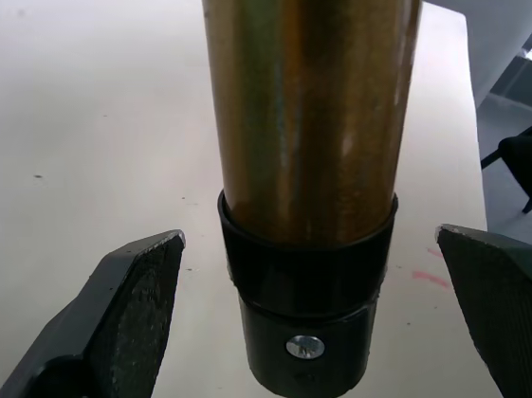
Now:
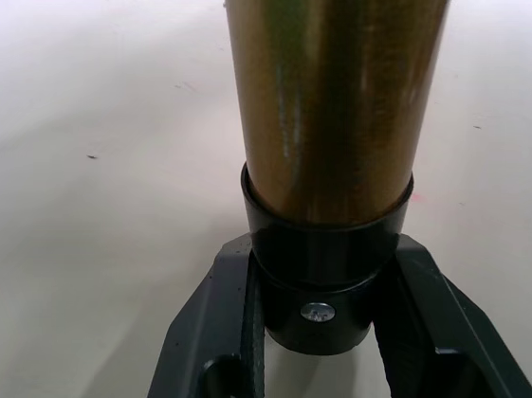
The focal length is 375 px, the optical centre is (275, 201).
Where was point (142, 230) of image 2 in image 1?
[88, 239]
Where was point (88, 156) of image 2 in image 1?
[34, 176]
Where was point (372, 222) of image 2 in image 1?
on the gripper
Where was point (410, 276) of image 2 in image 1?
on the gripper
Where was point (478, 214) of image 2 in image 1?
hidden
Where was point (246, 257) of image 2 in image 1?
on the gripper
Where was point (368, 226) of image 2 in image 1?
on the gripper
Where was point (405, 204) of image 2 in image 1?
on the gripper
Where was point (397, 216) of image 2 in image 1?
on the gripper
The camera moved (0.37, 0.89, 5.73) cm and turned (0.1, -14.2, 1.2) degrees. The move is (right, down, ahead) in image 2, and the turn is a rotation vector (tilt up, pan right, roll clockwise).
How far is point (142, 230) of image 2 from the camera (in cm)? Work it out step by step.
In image 1: (88, 239)
Lens distortion: small
Corrected for the turn = (88, 239) rotated by (-0.1, 14.2, -1.2) degrees = (194, 239)
Parallax in x = 194 - 142 = 52 px
Pixels from centre = 194 - 275 = -81 px
Depth = (focal length * move right - pixels from centre * move ahead) / parallax = (375 * 0.37 - (-81) * 5.73) / 52 = (138.75 - (-464.13)) / 52 = 602.88 / 52 = 11.6 cm
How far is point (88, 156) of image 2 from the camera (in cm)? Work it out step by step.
In image 1: (34, 176)
Lens distortion: small
Corrected for the turn = (34, 176) rotated by (-0.1, 14.2, -1.2) degrees = (149, 183)
Parallax in x = 149 - 88 = 61 px
Pixels from centre = 149 - 275 = -126 px
Depth = (focal length * move right - pixels from centre * move ahead) / parallax = (375 * 0.37 - (-126) * 5.73) / 61 = (138.75 - (-721.98)) / 61 = 860.73 / 61 = 14.1 cm
